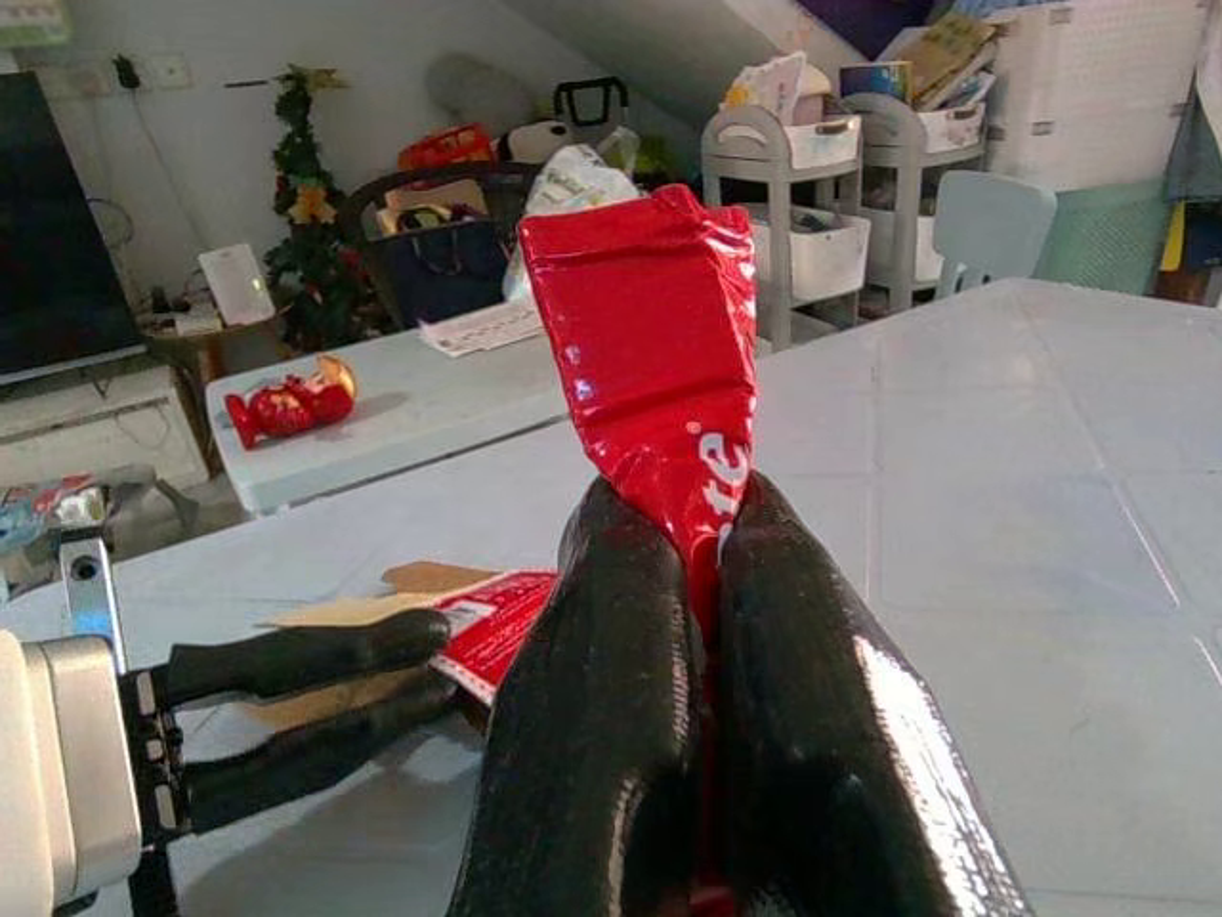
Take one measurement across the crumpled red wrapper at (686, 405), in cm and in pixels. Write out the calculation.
Actual size ~ 2.1 cm
Edges: (577, 430), (756, 390)
Size in pixels = sqrt((756 - 577)**2 + (430 - 390)**2) = 183 px
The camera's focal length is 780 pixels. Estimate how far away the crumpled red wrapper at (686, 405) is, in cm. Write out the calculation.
Distance = focal length * actual size / size in pixels = 780 * 2.1 / 183 = 9.0 cm
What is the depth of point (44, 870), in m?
0.153
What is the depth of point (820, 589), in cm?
6.9
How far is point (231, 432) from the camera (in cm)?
119.6
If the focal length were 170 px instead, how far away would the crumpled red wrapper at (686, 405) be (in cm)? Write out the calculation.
Distance = focal length * actual size / size in pixels = 170 * 2.1 / 183 = 2.0 cm
